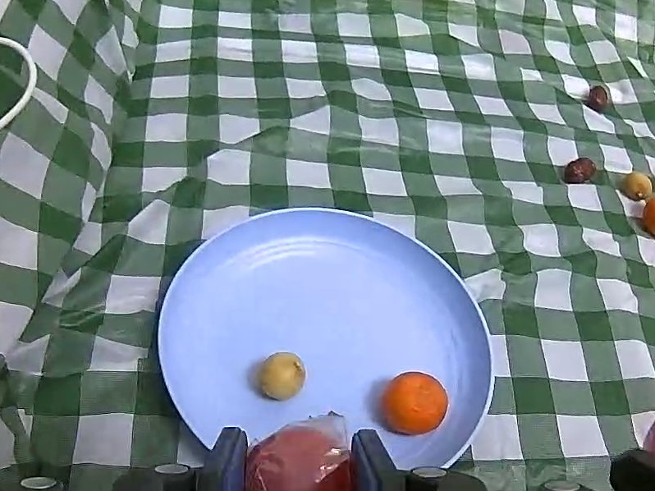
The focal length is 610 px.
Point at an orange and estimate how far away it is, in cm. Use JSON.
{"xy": [414, 401], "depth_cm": 33.1}
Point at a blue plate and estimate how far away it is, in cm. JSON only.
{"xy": [336, 290], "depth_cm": 39.4}
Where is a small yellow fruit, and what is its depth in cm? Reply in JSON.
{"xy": [281, 375], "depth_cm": 33.4}
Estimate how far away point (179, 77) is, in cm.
51.1
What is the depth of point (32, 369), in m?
0.332
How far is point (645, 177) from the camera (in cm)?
49.7
